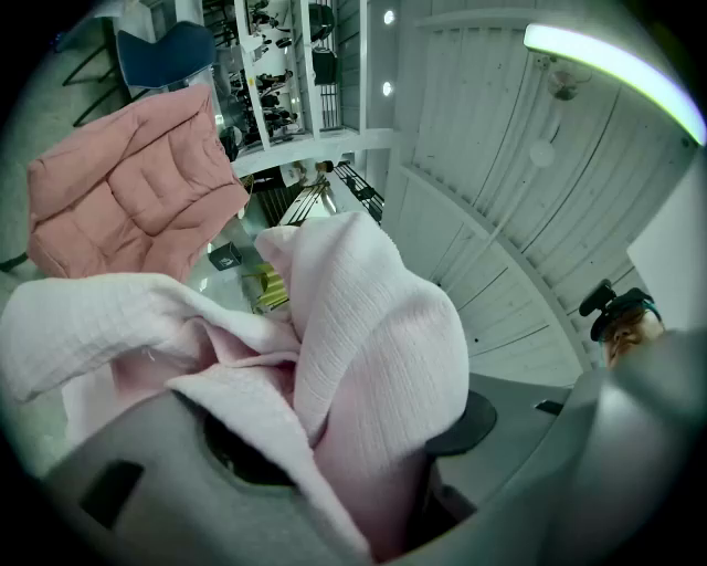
As for pixel (470, 343) and pixel (457, 170), the farther away is pixel (470, 343).
As for pixel (256, 164) and pixel (421, 272), the farther away is pixel (421, 272).
As for pixel (484, 358) and pixel (211, 253), the farther away is pixel (484, 358).
The depth of pixel (428, 224) is 2.26 m.
